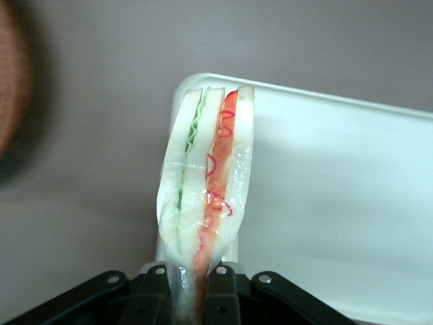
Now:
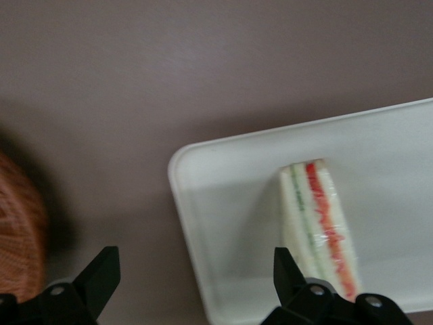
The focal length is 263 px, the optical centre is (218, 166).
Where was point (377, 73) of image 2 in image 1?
[408, 76]
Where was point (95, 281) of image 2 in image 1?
on the gripper
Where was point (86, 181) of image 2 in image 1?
[86, 75]
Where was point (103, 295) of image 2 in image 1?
on the gripper
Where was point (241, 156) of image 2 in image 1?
hidden
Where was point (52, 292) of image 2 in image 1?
on the gripper
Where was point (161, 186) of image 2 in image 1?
[162, 110]
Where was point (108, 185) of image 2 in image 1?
[108, 88]
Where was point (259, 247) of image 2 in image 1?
hidden
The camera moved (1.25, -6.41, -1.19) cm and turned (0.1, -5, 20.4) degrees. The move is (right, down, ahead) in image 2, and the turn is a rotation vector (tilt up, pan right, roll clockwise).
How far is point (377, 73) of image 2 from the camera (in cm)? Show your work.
Same point in image 1: (408, 76)
Lens distortion: small
With the camera's turn undone = (408, 76) rotated by (-0.1, 5, -20.4) degrees = (397, 2)
Shift in y = 2 - 73 = -71 px
Pixels from centre = 2 - 166 = -164 px
Depth = (focal length × move down - pixels from centre × move ahead) / shift = (263 × (-6.41) - (-164) × (-1.19)) / (-71) = (-1685.83 - 195.16) / (-71) = -1880.99 / (-71) = 26.5 cm
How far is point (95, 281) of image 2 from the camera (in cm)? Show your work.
Same point in image 1: it moves with the camera, so can't triangulate
Estimated depth ≈ 11.9 cm
